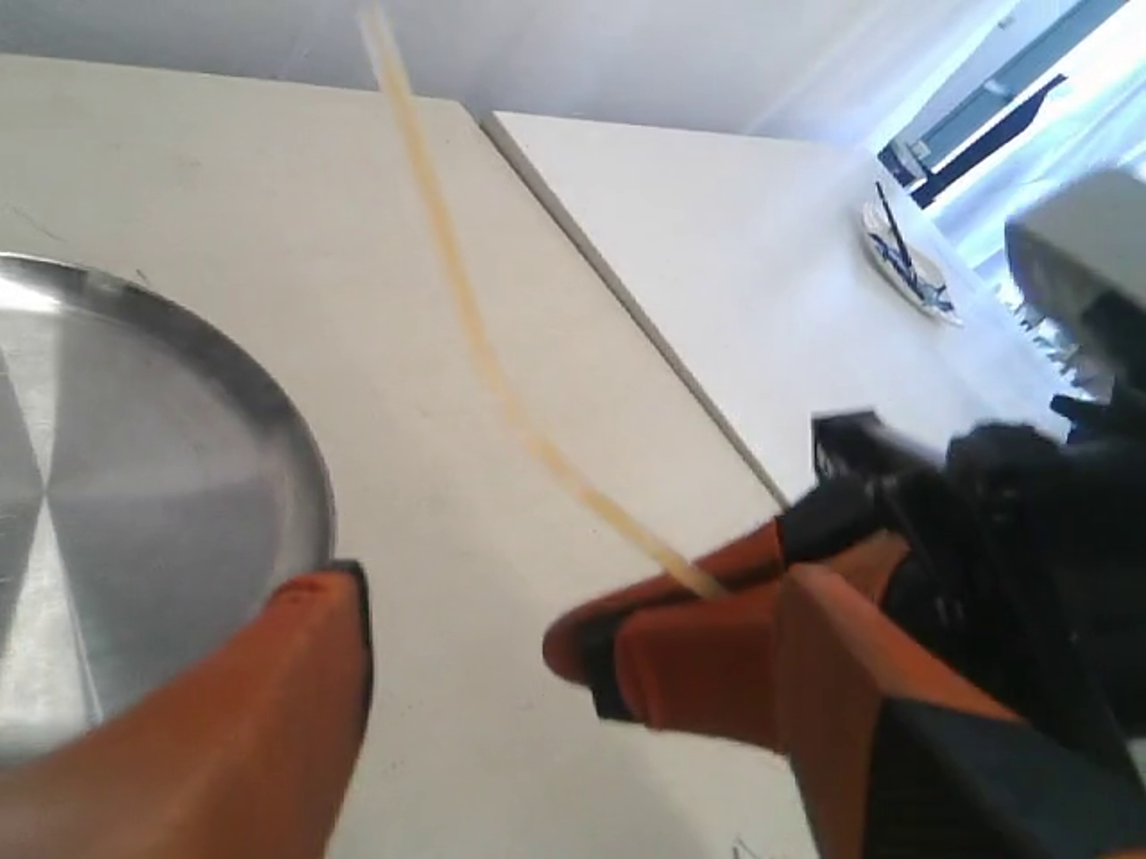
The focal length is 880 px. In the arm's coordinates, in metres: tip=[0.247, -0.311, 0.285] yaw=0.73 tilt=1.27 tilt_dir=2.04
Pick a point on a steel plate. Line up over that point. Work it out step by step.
Steel plate: pixel (163, 485)
Where the gripper would land: below the picture
Gap right in the picture ≈ -0.010 m
Gap up in the picture ≈ 0.213 m
Picture right, in the arm's axes = (cos(yaw), sin(yaw)) = (cos(0.73), sin(0.73)) = (0.745, 0.667)
Picture up, in the arm's axes = (-sin(yaw), cos(yaw)) = (-0.667, 0.745)
Move = gap right · picture right + gap up · picture up = -0.010 · (0.745, 0.667) + 0.213 · (-0.667, 0.745) = (-0.150, 0.152) m
Target = tip + move = (0.247, -0.311) + (-0.150, 0.152) = (0.097, -0.159) m
Distance to move = √((-0.150)² + 0.152²) = 0.214 m
Lined up before the move (within 0.02 m)? 0.214 ≥ 0.02, so no
